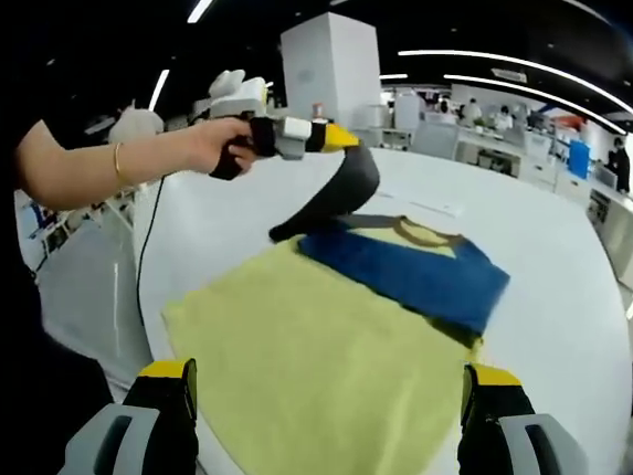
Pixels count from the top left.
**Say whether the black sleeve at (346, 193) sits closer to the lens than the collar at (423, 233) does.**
Yes

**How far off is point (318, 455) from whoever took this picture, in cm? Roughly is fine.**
Roughly 12 cm

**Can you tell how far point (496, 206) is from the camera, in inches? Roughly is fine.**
Roughly 19 in

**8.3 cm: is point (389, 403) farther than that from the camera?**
Yes

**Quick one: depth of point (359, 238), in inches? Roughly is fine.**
Roughly 15 in

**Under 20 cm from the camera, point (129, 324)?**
No

